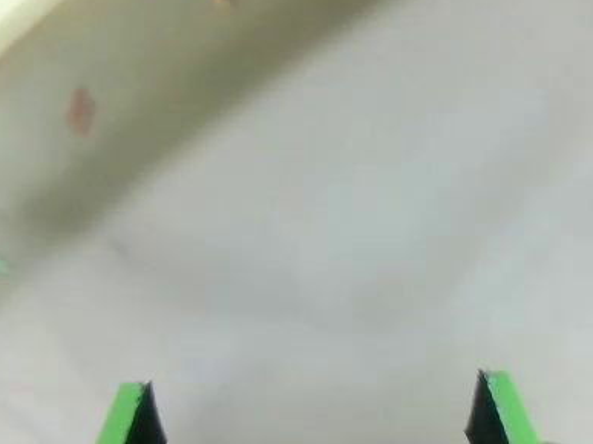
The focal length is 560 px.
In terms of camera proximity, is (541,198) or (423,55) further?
(423,55)

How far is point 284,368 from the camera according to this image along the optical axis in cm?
27.9

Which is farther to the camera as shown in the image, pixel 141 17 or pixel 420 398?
pixel 141 17

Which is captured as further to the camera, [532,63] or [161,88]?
[161,88]

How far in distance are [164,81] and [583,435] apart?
30.4 cm

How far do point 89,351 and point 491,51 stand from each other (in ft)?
0.925

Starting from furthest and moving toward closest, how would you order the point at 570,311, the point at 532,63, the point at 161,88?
1. the point at 161,88
2. the point at 532,63
3. the point at 570,311

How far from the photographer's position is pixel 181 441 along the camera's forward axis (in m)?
0.282

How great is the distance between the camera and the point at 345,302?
10.96 inches

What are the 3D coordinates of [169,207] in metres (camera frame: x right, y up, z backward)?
(-0.071, 0.008, -0.304)

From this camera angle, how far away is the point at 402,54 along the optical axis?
293mm

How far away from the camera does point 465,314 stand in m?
0.266

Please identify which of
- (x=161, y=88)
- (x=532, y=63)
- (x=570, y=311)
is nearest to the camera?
(x=570, y=311)

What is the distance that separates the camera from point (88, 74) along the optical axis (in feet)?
1.082

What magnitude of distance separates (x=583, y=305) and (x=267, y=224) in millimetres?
170

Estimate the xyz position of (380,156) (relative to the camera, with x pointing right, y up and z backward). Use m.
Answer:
(0.044, 0.034, -0.286)

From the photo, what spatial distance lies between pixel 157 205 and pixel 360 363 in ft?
0.461

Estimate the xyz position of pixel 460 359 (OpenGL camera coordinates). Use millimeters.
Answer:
(82, -68, -263)

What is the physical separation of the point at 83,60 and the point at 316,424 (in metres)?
0.263

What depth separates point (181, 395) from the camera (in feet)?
0.938

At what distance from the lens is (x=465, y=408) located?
25.9 centimetres

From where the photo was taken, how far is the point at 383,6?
0.299 meters

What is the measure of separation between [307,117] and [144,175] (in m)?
0.098
